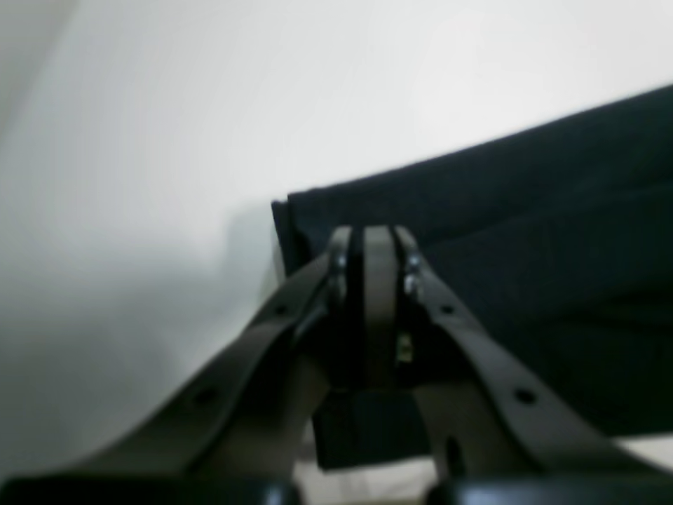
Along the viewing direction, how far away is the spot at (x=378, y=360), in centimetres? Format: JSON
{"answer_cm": 10}

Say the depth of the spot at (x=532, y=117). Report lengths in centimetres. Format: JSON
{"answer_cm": 21}

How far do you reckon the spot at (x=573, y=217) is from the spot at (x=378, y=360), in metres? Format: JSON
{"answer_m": 0.15}

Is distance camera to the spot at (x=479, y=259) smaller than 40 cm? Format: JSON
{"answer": true}

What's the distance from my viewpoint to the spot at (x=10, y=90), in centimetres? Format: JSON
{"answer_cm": 26}

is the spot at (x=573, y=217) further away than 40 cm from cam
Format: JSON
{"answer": false}

